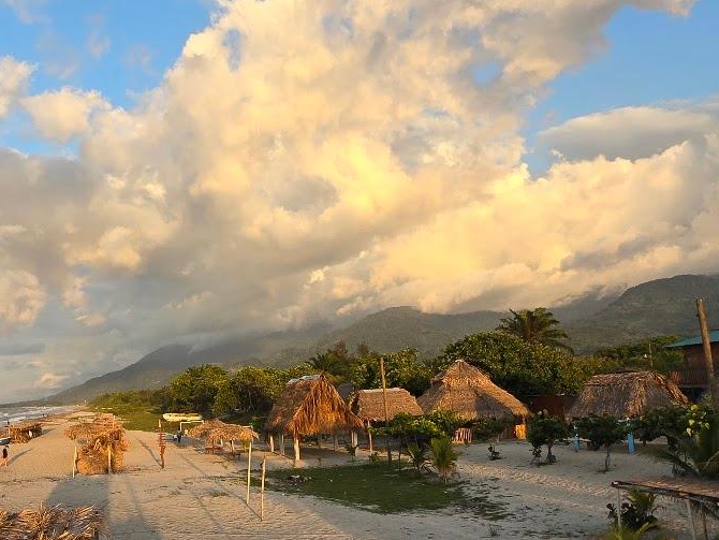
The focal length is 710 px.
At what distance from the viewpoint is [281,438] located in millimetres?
28579

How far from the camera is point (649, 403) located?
24208 mm

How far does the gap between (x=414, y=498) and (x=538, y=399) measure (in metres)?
19.7

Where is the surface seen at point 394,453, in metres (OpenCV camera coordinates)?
(0.89, 6.69, 25.94)

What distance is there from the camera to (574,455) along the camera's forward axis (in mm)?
23346

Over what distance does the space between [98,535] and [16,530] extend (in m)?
1.13

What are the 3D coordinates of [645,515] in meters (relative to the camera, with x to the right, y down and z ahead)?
(4.10, 3.77, 11.71)

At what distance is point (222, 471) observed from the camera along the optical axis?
2352 centimetres

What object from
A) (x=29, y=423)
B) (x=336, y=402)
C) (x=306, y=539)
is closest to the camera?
(x=306, y=539)

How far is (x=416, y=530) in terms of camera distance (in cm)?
1373

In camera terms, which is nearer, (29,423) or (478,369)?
(478,369)

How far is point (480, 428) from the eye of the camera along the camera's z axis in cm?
2810

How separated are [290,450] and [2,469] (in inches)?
482

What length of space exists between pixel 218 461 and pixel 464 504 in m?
13.5

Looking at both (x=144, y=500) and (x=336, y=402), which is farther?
(x=336, y=402)

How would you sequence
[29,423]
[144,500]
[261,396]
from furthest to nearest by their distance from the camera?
[29,423]
[261,396]
[144,500]

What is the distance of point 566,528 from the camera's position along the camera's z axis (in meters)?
13.7

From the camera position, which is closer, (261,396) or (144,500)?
(144,500)

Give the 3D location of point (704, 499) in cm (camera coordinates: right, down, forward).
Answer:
(418, 297, 998)

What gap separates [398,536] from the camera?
13.3 metres

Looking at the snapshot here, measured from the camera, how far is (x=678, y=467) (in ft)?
43.6

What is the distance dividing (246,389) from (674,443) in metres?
28.9

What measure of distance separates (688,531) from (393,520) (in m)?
5.10
